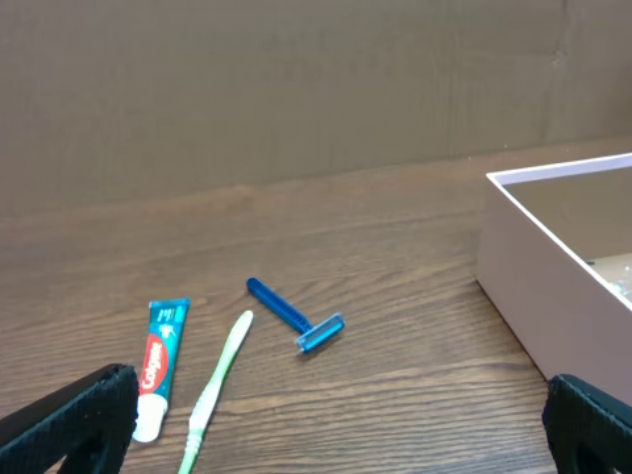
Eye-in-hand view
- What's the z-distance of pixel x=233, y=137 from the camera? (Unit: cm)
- 57.7 cm
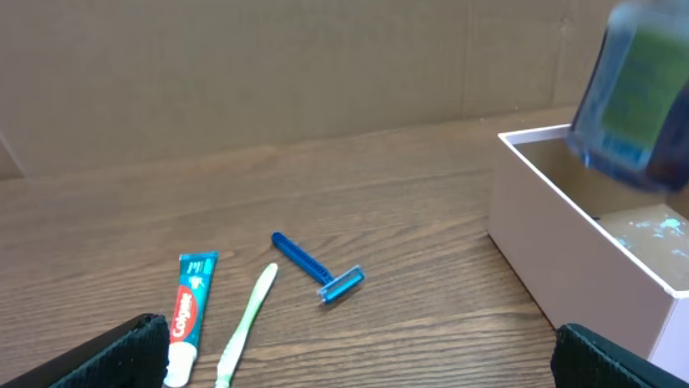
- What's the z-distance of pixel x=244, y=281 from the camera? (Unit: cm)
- 36.4 cm
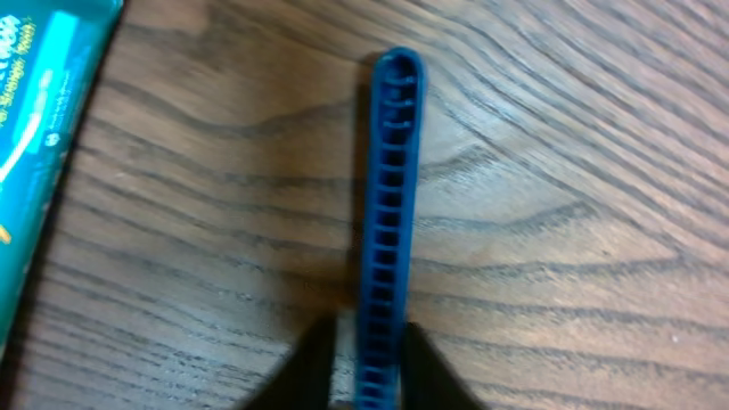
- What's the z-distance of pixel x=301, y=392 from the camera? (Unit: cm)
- 6.4 cm
